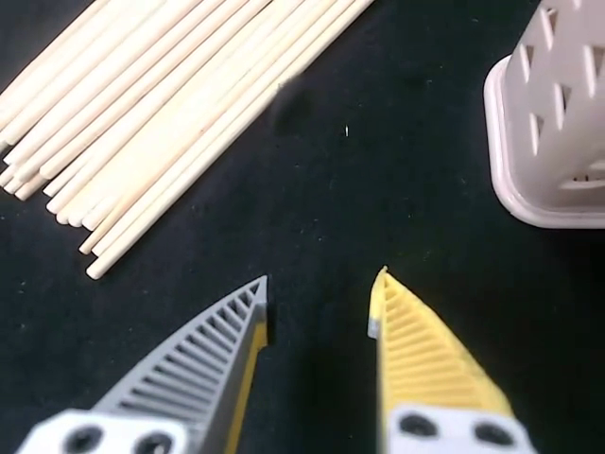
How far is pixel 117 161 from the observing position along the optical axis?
17.4 cm

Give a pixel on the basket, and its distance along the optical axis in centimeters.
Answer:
(559, 113), 11.3 centimeters

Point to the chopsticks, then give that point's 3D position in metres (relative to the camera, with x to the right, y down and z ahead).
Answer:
(161,105), at (-0.055, -0.049, 0.180)

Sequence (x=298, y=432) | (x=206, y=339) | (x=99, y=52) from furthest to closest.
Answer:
1. (x=99, y=52)
2. (x=298, y=432)
3. (x=206, y=339)

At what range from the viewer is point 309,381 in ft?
0.478

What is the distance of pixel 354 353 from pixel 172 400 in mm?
77

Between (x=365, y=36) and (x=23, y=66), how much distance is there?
0.505 ft

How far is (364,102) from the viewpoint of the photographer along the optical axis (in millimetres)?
174

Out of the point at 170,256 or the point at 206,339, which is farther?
the point at 170,256

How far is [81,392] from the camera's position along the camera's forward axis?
15.1cm

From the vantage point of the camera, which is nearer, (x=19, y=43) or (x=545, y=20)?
(x=545, y=20)

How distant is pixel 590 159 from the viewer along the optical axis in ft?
0.361

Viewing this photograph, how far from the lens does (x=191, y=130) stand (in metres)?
0.175

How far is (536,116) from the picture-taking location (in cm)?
12.9

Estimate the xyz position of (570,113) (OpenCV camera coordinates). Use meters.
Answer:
(0.069, -0.027, 0.106)

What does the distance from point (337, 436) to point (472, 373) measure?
0.068m

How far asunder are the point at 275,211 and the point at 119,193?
6.2cm

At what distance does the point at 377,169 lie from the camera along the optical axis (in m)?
0.165

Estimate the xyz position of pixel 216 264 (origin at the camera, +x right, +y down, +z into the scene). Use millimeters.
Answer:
(-28, 16, 160)
